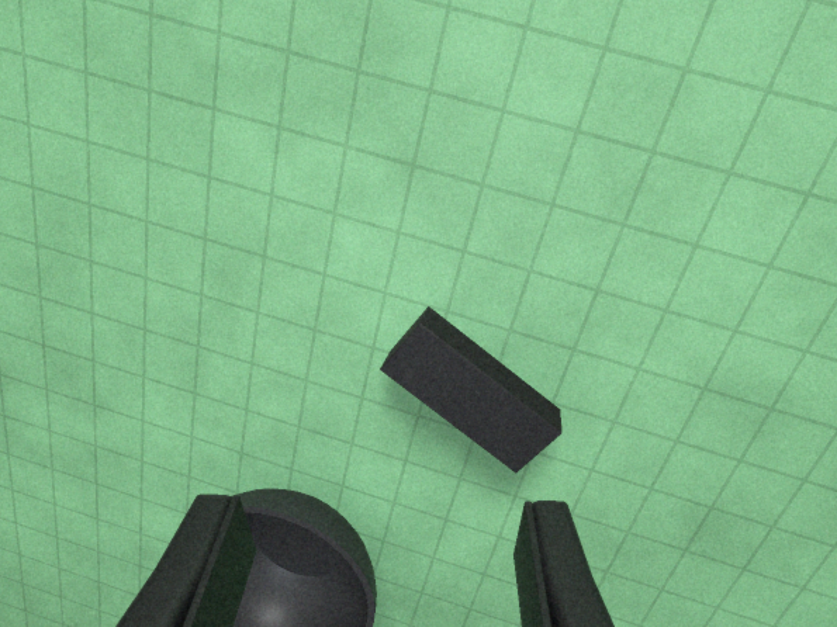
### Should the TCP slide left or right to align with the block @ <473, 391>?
right

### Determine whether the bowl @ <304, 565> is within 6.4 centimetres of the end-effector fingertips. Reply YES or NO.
NO

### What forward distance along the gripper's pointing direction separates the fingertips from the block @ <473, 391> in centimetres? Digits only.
6.2

